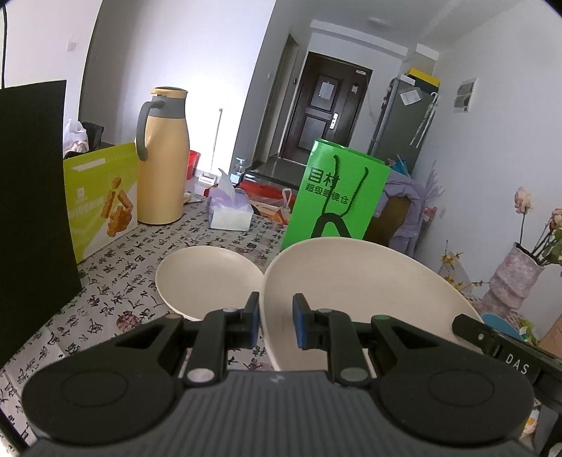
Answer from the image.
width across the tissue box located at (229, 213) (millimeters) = 116
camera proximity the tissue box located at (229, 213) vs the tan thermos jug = tan thermos jug
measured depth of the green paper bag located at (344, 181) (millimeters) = 569
